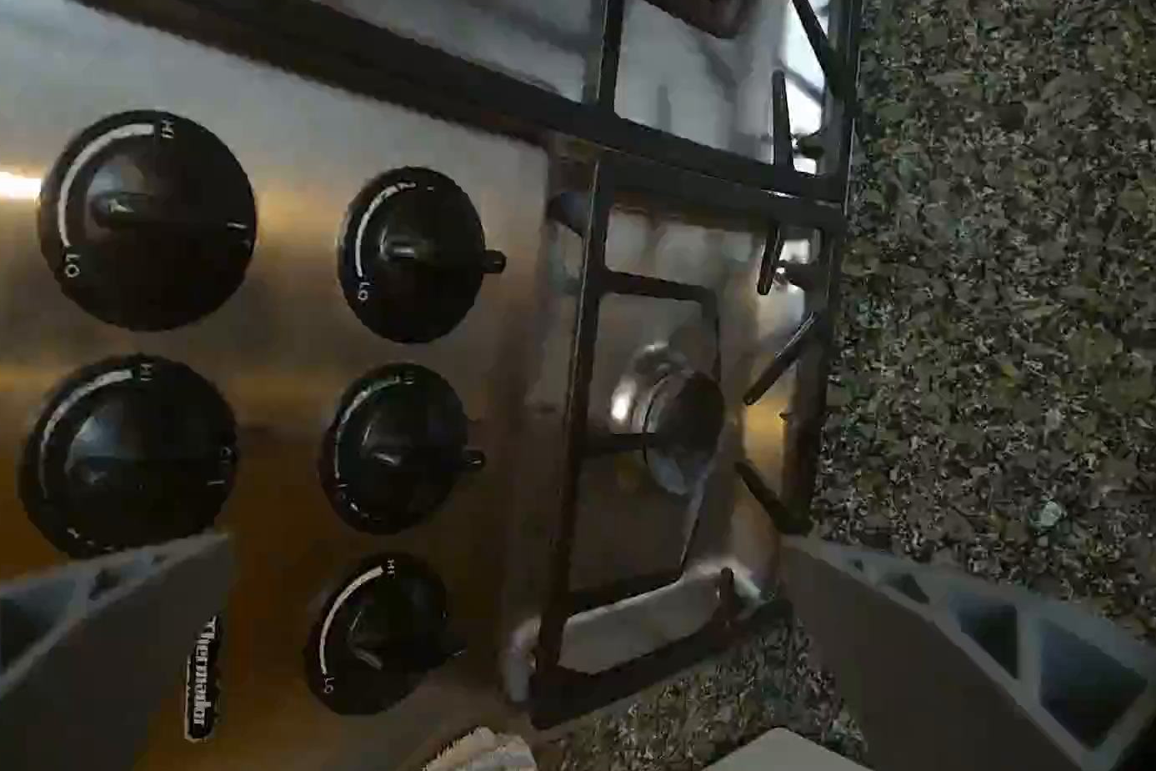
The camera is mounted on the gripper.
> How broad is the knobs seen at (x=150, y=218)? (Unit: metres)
0.066
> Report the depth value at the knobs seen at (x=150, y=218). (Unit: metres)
0.238
